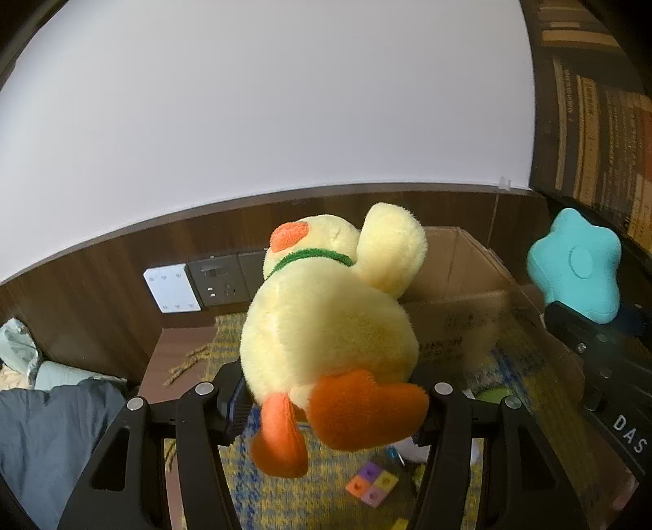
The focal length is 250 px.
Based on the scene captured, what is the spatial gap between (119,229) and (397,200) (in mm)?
454

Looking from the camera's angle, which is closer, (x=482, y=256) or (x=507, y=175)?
(x=482, y=256)

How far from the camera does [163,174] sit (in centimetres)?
30.2

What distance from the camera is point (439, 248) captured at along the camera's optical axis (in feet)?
1.104

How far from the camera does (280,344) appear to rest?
7.3 centimetres

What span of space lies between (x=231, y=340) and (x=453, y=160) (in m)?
0.464

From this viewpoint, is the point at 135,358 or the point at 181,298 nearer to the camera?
the point at 181,298

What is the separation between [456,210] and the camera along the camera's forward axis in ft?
1.092

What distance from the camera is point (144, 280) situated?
0.357 meters

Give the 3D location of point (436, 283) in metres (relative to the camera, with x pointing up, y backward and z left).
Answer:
(-0.012, -0.374, -0.182)

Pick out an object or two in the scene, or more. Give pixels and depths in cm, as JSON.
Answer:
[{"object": "open cardboard box", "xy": [461, 285], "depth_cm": 33.5}, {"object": "yellow plush duck", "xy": [330, 322], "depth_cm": 7.4}]

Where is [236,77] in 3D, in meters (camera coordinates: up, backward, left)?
(0.265, -0.242, 0.116)

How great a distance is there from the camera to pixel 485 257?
26.4cm

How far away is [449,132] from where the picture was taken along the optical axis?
0.306 metres

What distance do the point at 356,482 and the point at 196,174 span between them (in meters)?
0.436

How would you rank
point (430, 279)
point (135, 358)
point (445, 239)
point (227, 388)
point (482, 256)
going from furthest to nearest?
point (135, 358) > point (430, 279) > point (445, 239) > point (482, 256) > point (227, 388)

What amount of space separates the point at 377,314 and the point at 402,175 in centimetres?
33.0

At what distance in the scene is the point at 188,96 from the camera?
244 mm
